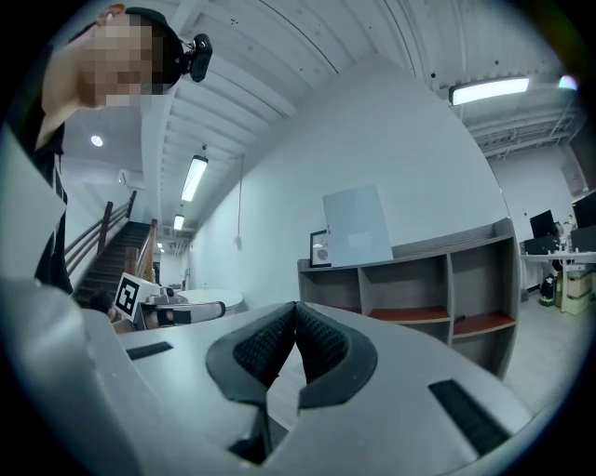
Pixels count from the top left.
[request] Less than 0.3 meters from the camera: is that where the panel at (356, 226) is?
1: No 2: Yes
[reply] 1
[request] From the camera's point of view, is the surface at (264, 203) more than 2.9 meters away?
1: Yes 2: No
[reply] 2
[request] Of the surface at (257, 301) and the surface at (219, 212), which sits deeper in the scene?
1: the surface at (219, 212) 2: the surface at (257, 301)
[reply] 1
